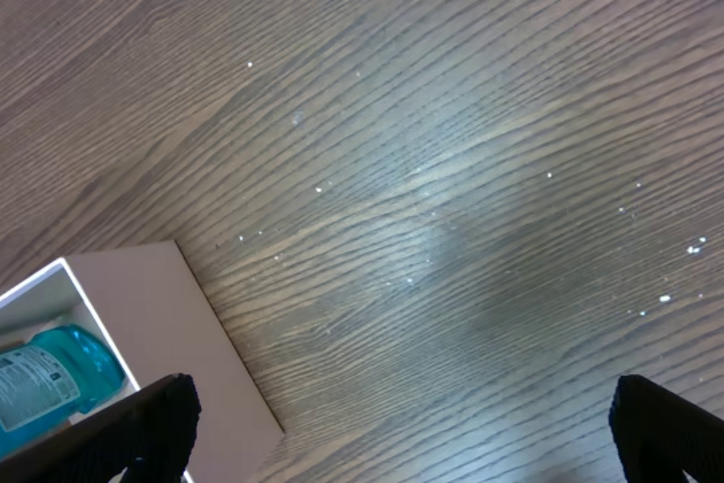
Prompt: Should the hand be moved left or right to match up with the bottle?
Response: left

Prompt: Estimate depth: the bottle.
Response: 32.8 centimeters

